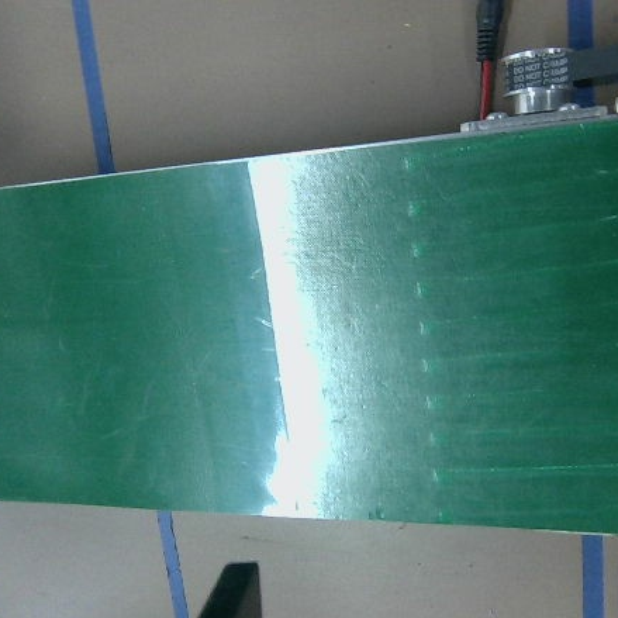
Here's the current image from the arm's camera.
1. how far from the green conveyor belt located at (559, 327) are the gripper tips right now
10.8 centimetres
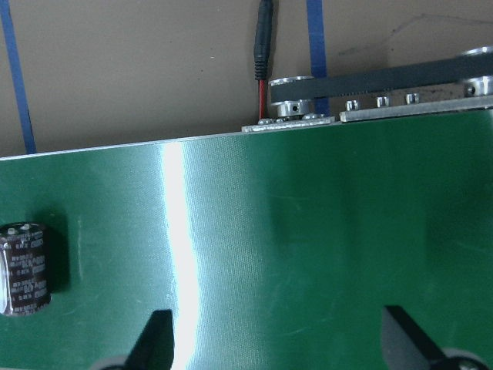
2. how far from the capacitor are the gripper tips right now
16.5 centimetres
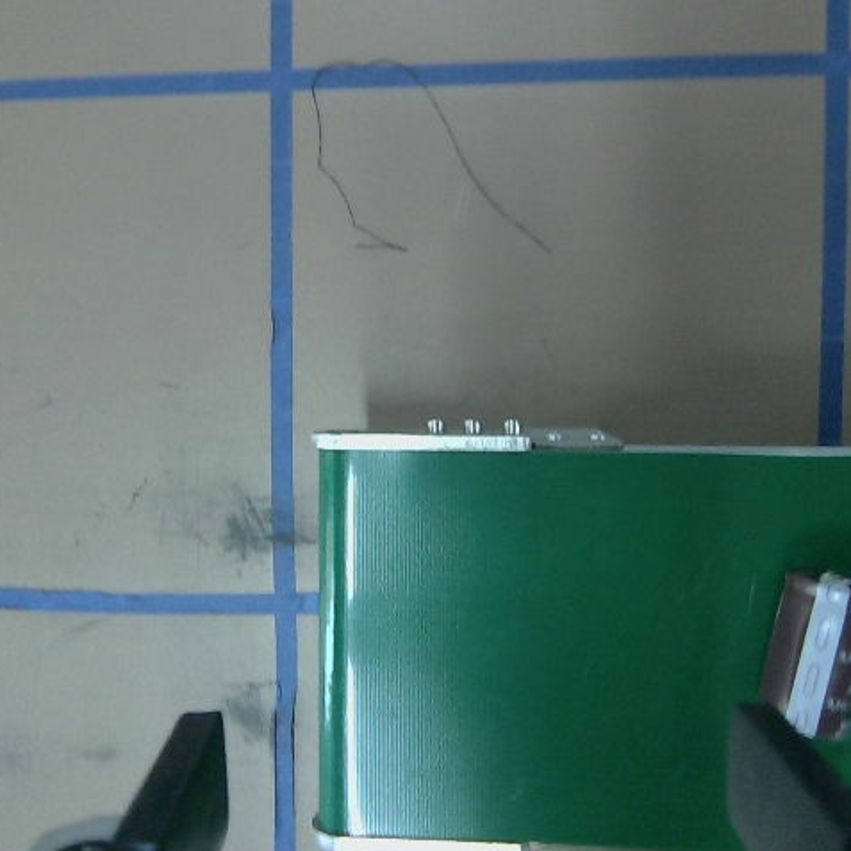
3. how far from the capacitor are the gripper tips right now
18.5 centimetres
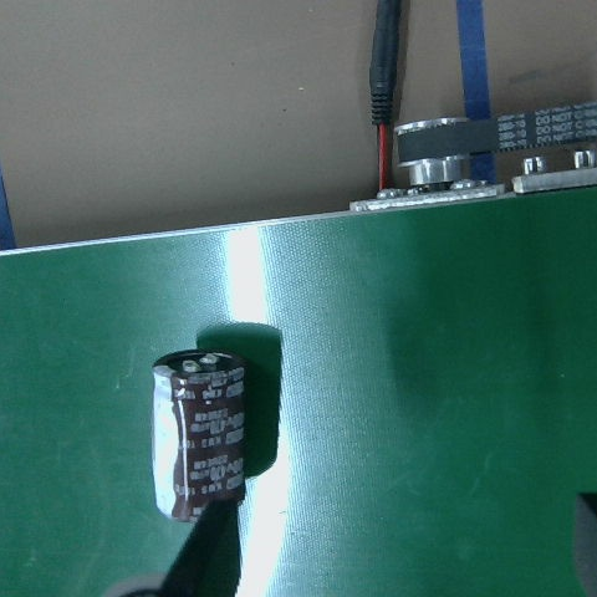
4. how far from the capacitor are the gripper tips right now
7.7 centimetres
